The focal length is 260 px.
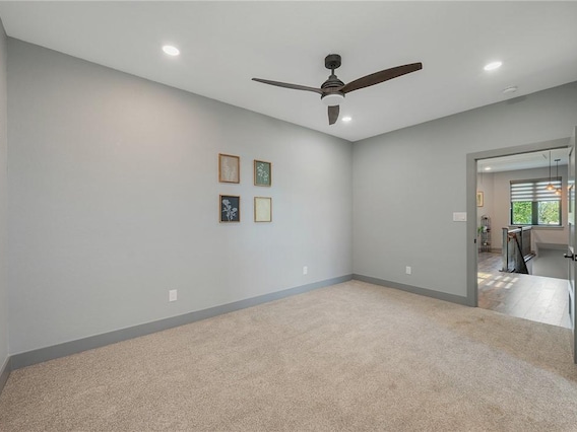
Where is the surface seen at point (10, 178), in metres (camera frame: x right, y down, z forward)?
(-2.25, -0.30, 2.19)

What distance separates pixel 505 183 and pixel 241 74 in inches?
387

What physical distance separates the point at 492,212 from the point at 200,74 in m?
10.3

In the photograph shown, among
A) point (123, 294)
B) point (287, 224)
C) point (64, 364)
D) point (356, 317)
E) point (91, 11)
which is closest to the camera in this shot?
point (91, 11)

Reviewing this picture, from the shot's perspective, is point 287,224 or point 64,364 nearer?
point 64,364

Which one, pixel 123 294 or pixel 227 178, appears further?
pixel 227 178

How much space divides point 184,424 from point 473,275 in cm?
375

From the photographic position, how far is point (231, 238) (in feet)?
11.4

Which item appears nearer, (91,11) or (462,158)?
(91,11)

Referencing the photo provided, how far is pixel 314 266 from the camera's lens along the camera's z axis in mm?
4468

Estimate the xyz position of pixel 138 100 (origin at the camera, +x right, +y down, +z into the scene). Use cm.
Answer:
(-157, -121, 279)

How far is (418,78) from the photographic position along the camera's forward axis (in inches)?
107

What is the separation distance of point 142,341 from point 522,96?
16.8 ft

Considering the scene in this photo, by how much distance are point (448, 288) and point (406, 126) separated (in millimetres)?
2587

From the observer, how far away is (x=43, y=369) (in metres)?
2.18

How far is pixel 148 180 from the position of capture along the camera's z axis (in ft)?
9.33

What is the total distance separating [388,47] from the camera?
2245mm

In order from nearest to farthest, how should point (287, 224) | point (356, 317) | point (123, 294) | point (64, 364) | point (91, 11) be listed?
point (91, 11) → point (64, 364) → point (123, 294) → point (356, 317) → point (287, 224)

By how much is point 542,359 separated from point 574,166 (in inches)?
68.8

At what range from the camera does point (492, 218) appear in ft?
29.6

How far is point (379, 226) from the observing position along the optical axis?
468 centimetres

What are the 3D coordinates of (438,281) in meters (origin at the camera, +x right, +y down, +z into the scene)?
(2.25, 0.98, 3.90)

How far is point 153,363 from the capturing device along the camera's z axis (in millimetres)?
2264
